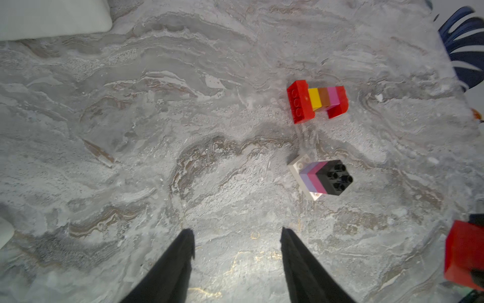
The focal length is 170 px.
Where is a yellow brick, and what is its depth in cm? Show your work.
Pixel: (313, 91)
Endpoints: (312, 88), (317, 108)
Size in the image = sqrt((317 - 312)^2 + (108 - 88)^2) = 21 px
Physical size: about 3.4 cm
Depth = focal length * physical size / size in the image = 170 * 3.4 / 21 = 27.5 cm
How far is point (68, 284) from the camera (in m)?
0.196
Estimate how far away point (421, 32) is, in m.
0.445
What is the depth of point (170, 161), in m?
0.243
